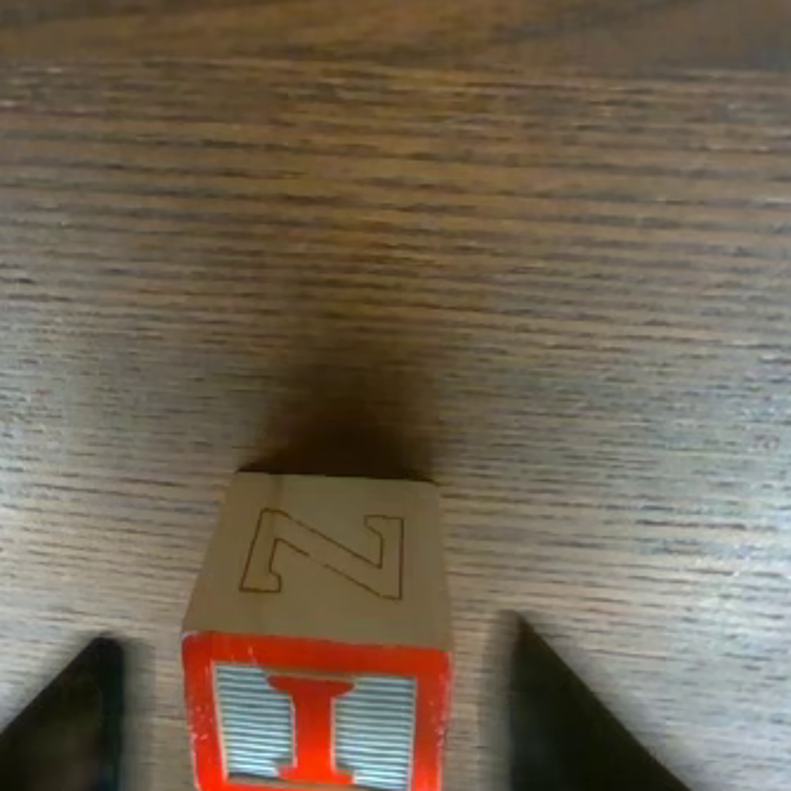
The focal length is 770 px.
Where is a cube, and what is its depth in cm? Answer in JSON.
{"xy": [317, 622], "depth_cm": 8.4}
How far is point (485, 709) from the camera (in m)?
0.073
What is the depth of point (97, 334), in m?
0.103
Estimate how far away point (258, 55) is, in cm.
8.4
